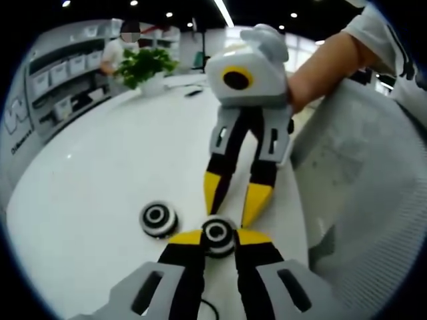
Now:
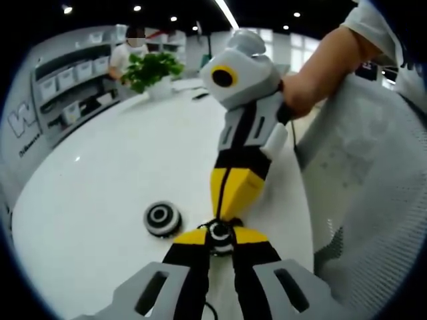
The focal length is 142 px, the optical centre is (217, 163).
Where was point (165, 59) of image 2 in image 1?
[159, 54]
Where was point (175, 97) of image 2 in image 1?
[168, 94]
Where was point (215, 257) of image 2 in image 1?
[210, 257]
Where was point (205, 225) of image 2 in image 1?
[201, 226]
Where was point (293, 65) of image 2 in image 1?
[287, 65]
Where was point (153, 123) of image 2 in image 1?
[145, 120]
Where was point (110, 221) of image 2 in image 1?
[105, 221]
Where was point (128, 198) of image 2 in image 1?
[122, 197]
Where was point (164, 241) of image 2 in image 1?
[160, 241]
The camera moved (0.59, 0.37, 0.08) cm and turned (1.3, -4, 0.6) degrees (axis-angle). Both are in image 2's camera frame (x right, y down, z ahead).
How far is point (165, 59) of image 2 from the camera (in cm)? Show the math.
In image 1: (159, 54)
Lens distortion: too large to triangulate
Depth ~ 55.2 cm
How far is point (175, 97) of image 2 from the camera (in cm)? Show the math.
In image 1: (168, 94)
Lens distortion: too large to triangulate
Depth ~ 66.1 cm
